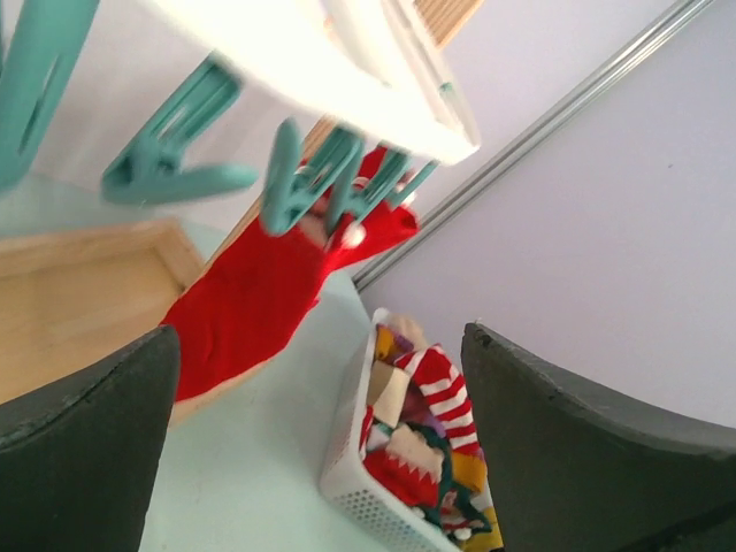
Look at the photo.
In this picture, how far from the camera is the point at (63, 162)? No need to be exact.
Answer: roughly 587 mm
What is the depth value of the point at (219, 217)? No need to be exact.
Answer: roughly 784 mm
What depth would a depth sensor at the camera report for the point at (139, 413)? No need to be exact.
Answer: roughly 112 mm
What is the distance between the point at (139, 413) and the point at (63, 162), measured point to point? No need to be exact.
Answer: roughly 603 mm
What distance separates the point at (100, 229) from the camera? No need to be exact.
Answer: roughly 539 mm
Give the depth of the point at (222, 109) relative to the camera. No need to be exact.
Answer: roughly 133 mm
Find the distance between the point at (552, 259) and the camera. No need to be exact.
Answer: roughly 874 mm
